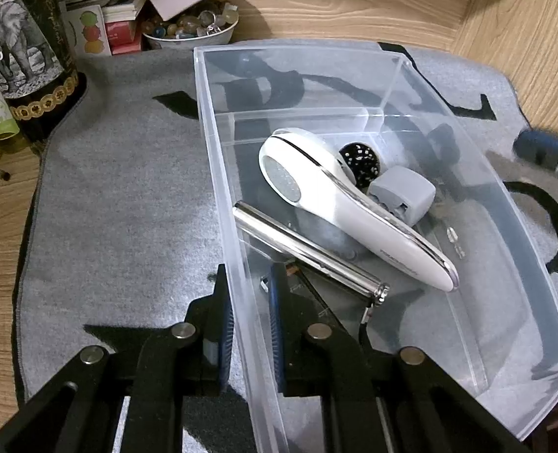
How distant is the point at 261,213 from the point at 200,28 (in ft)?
0.669

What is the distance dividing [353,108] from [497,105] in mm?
288

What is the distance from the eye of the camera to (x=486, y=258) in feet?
0.656

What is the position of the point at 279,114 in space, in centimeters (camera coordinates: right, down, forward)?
(0.1, -8.5, 21.9)

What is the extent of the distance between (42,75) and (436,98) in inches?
11.05

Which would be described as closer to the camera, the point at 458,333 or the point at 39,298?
the point at 39,298

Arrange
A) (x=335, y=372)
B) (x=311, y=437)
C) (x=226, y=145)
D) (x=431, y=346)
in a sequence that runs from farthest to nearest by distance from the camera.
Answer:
(x=226, y=145) > (x=431, y=346) > (x=311, y=437) > (x=335, y=372)

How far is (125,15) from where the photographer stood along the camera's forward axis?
0.193m

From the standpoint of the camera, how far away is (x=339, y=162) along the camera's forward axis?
0.569 feet

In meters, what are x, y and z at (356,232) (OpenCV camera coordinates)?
(0.044, 0.004, 0.167)

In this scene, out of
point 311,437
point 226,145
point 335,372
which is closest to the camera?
point 335,372

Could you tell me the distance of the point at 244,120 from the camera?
0.709ft

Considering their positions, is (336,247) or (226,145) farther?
(226,145)

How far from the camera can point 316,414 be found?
137 millimetres

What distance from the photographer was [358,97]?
0.220 meters

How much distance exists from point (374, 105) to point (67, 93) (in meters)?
0.251

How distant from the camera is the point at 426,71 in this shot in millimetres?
333

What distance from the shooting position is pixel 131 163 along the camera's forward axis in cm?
19.9

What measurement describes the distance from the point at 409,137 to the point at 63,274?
0.867ft

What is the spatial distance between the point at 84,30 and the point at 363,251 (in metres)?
0.295

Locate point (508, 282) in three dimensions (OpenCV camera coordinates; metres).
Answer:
(0.187, 0.050, 0.191)

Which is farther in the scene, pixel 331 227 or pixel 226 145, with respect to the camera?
pixel 226 145

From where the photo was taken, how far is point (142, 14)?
0.221 meters
